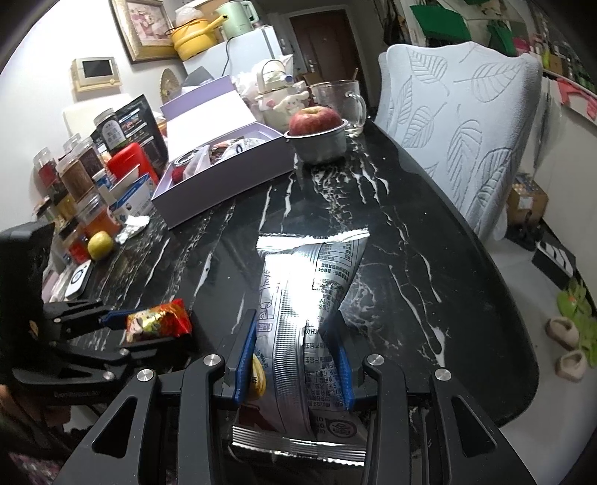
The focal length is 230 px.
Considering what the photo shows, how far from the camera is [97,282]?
0.959ft

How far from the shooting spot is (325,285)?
0.301ft

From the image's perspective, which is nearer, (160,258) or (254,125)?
(160,258)

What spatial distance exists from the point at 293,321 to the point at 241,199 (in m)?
0.266

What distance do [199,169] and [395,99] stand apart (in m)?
0.485

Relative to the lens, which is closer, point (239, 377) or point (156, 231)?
point (239, 377)

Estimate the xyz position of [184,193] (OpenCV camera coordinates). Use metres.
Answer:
(-0.158, -0.089, 0.299)

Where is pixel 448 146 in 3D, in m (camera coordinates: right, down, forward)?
(0.273, -0.192, 0.304)

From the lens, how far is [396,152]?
0.994 ft

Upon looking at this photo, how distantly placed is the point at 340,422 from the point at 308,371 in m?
0.024

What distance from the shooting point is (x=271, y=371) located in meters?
0.075

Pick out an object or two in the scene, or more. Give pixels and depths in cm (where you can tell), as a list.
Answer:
- grey bowl (319,147): 28.7 cm
- glass mug (343,105)
- silver foil snack bag (310,269): 9.8 cm
- open purple box (224,179): 30.8 cm
- leaf-patterned chair (466,123): 24.9 cm
- green fruit (100,244): 31.9 cm

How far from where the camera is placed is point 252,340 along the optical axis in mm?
93

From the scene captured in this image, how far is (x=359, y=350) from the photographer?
8.0cm

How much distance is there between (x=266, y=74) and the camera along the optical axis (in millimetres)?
388

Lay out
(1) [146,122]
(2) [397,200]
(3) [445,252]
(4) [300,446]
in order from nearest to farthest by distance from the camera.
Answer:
(4) [300,446] < (3) [445,252] < (2) [397,200] < (1) [146,122]

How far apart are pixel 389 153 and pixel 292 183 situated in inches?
6.14

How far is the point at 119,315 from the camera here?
157 millimetres
